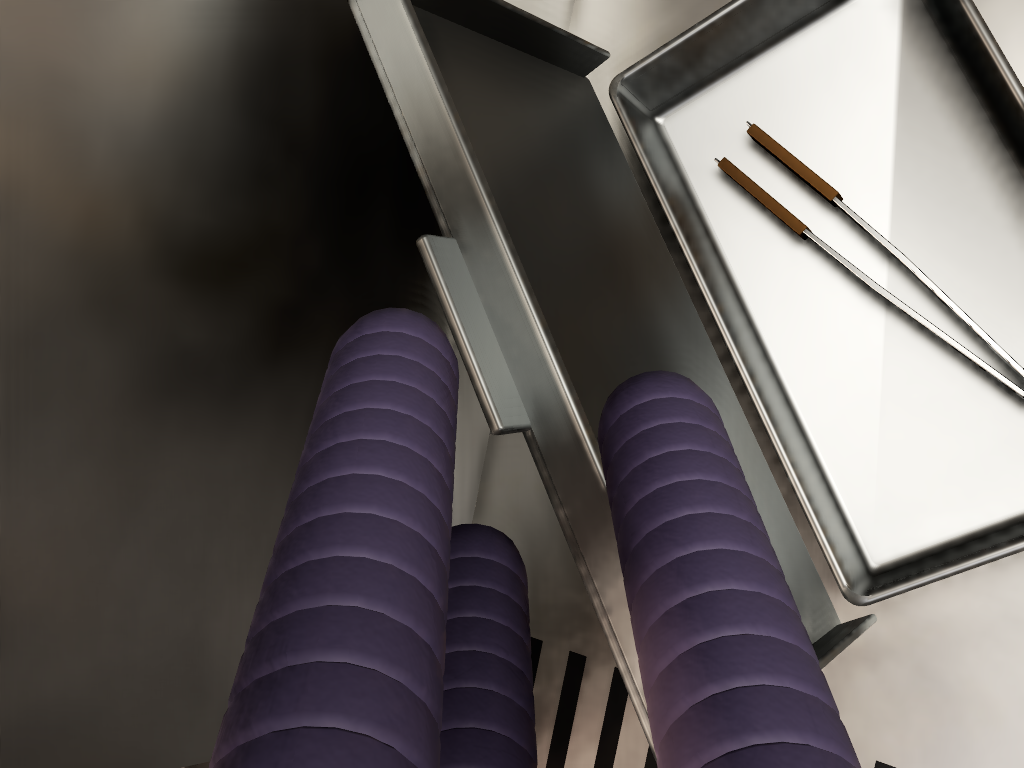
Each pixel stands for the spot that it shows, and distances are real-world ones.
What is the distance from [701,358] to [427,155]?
96 mm

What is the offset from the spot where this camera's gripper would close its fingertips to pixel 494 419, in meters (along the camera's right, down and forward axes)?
(-0.002, -0.001, 0.027)

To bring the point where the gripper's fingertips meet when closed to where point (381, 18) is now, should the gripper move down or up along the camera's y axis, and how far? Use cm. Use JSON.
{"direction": "up", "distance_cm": 8.0}

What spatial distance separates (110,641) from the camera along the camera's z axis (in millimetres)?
198

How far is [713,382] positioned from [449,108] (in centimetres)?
10.3

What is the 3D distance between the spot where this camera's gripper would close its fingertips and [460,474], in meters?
0.178

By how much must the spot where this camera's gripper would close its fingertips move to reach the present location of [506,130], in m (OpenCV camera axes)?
(-0.001, -0.065, 0.079)

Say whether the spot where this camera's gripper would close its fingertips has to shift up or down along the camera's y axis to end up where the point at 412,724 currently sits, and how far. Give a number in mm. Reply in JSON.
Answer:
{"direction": "down", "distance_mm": 18}

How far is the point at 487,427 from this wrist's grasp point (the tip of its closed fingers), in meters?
0.186

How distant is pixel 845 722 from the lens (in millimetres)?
274

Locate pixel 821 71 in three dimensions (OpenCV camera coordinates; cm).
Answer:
(9.1, -9.2, 28.1)

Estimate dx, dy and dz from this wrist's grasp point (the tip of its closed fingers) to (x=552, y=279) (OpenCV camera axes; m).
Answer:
(0.009, -0.030, 0.064)

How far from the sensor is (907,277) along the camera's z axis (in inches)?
10.55

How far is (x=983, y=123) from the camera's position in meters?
0.261

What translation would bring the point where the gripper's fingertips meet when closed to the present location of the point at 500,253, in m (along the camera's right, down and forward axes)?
(-0.001, -0.031, 0.036)

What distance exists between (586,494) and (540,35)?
13.2 cm

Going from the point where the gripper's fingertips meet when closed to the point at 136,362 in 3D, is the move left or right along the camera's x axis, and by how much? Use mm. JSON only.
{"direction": "left", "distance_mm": 74}

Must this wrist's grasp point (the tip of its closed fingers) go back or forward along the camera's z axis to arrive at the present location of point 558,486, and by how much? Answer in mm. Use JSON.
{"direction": "forward", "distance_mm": 30}

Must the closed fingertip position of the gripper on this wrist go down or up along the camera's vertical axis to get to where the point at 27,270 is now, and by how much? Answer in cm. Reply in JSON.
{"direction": "up", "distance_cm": 2.7}

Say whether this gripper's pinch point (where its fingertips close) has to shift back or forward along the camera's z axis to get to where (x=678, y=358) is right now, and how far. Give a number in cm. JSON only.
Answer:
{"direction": "forward", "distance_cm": 9.4}
